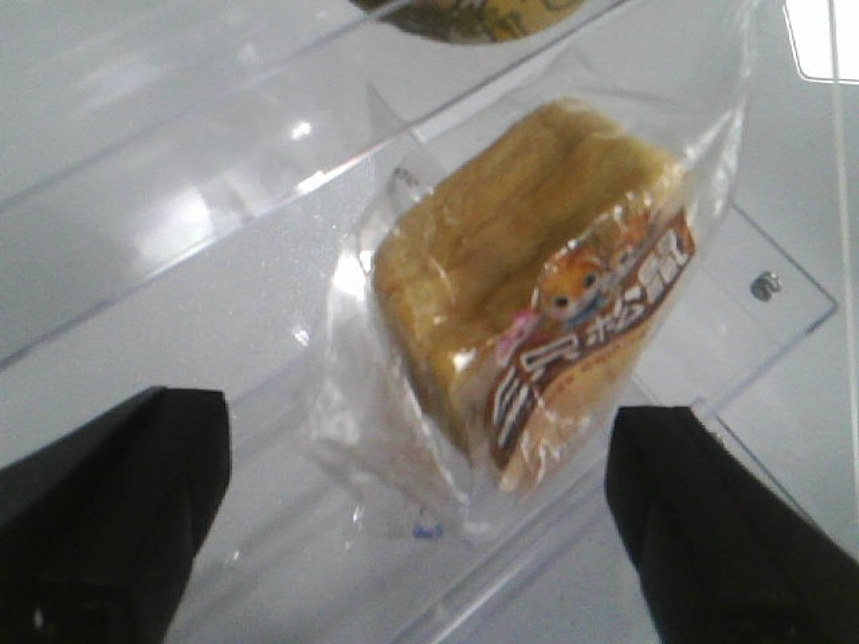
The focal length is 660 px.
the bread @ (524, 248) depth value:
130mm
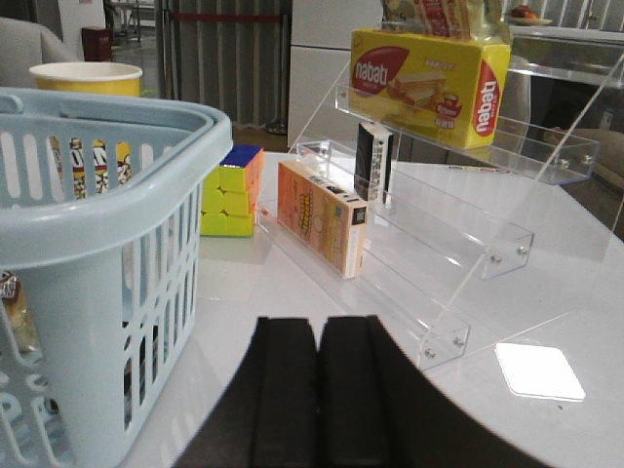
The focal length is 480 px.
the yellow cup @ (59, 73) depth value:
562mm
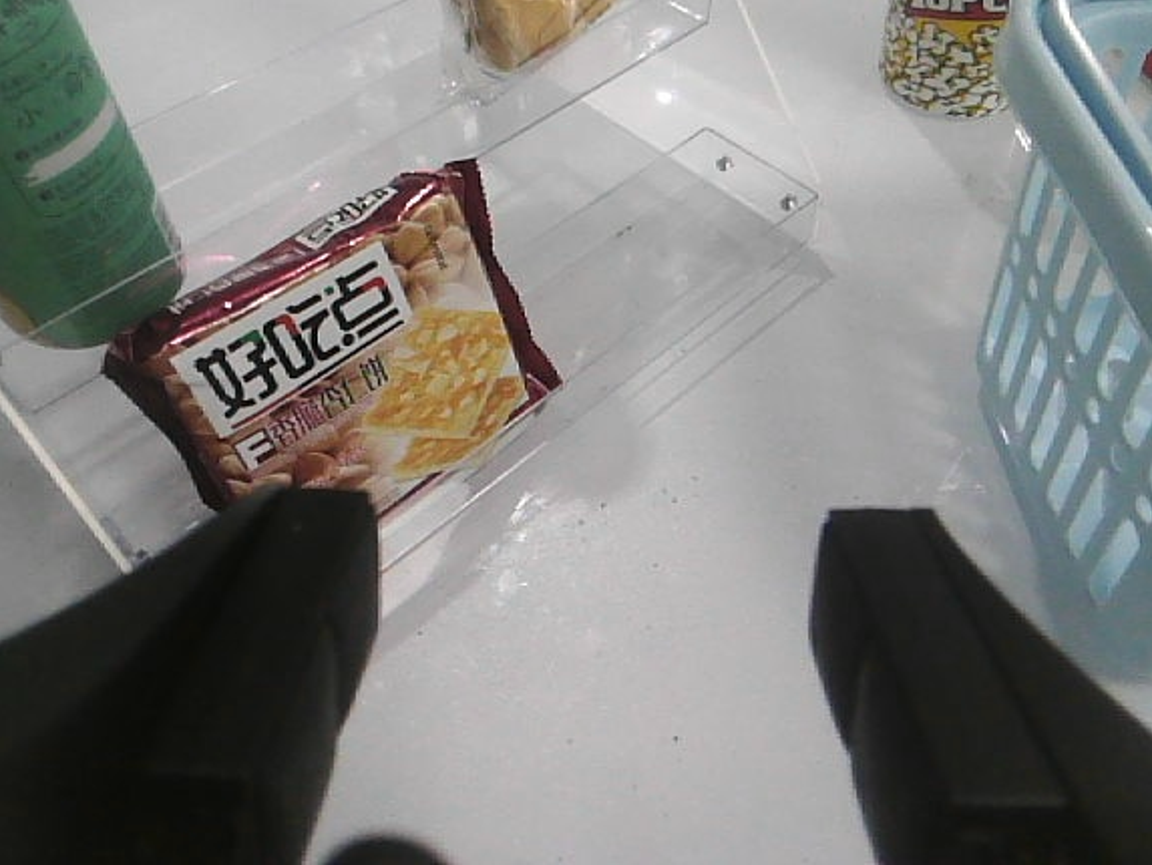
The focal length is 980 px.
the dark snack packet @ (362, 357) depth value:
360mm
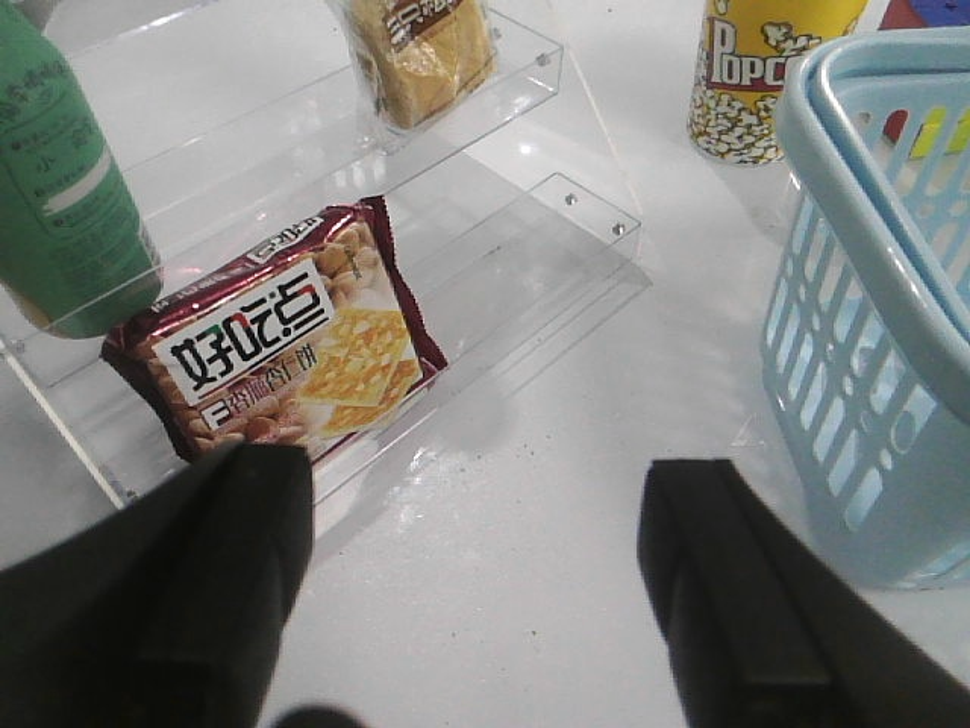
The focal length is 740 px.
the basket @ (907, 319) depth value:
250mm
